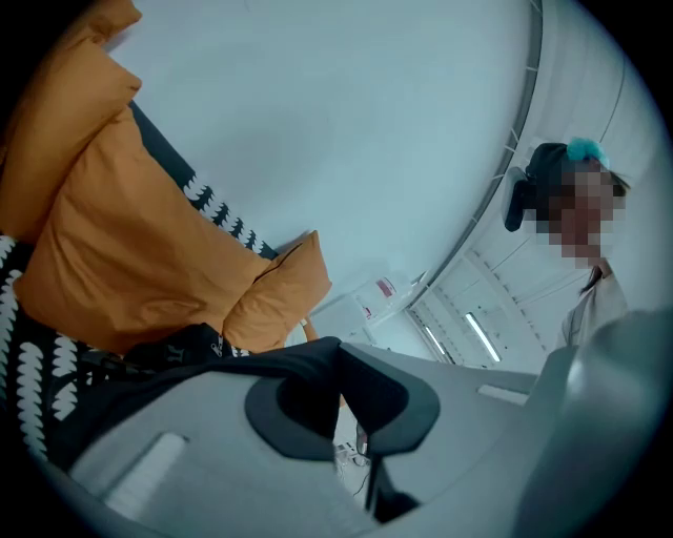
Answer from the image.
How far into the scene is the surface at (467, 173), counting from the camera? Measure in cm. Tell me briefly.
The surface at (467, 173) lies at roughly 95.7 cm from the camera.

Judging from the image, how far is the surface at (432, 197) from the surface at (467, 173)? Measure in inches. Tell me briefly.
Going straight from the surface at (432, 197) to the surface at (467, 173) covers 17.3 in.

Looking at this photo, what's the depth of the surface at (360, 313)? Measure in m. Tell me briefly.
The surface at (360, 313) lies at roughly 1.354 m from the camera.

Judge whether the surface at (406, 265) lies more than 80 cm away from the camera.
yes

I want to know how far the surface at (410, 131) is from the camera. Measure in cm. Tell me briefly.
Relative to the camera, the surface at (410, 131) sits at a depth of 51.7 cm.

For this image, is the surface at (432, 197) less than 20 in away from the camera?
no

